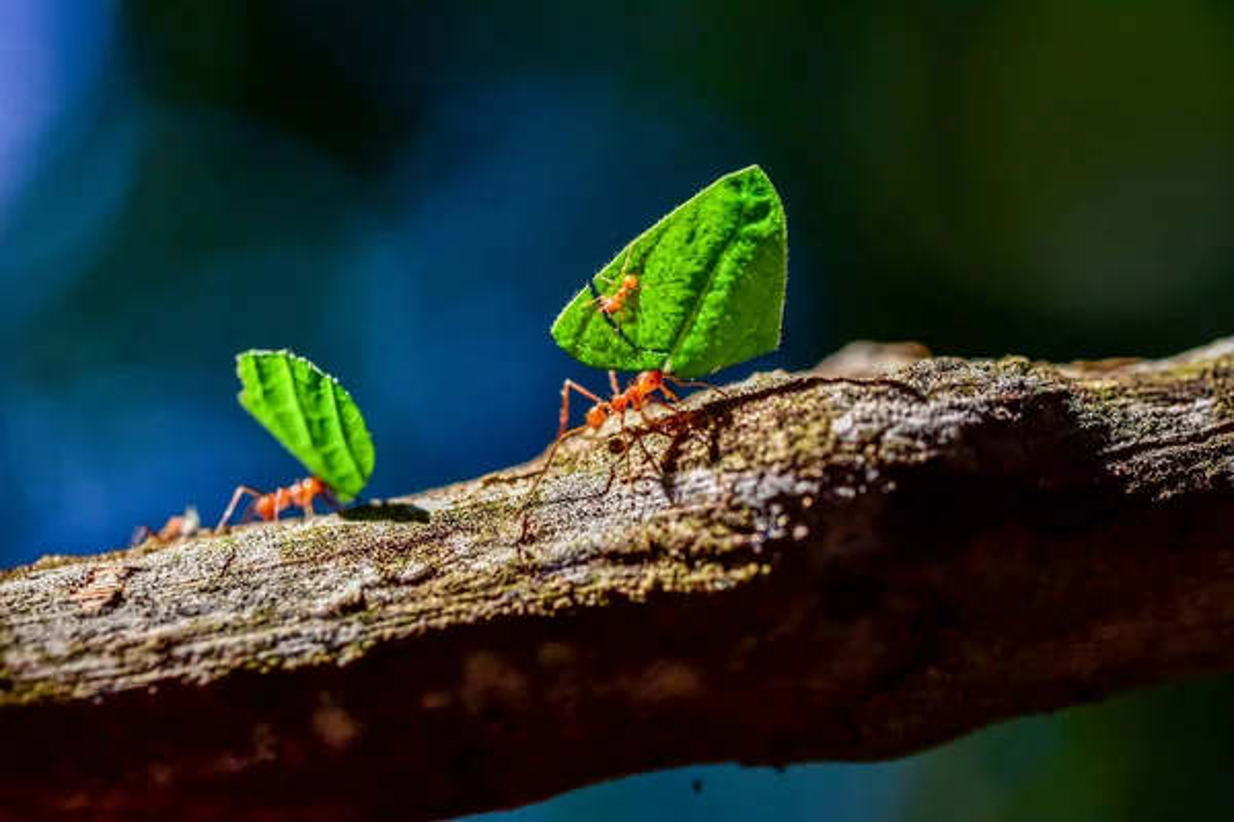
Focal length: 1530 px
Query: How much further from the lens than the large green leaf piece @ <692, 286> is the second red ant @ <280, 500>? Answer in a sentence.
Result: The second red ant @ <280, 500> is 3.7 centimeters farther back.
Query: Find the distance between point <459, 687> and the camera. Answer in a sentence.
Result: That's 7.4 centimeters.
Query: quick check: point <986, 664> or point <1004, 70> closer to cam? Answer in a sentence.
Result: It's point <986, 664>.
